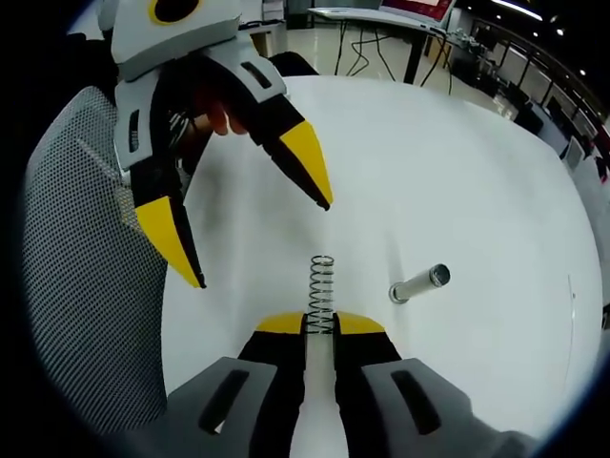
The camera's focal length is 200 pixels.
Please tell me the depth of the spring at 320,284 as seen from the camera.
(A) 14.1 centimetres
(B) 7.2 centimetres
A
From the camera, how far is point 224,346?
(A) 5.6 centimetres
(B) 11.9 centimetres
B
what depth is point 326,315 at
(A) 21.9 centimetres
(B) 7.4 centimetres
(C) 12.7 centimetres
C
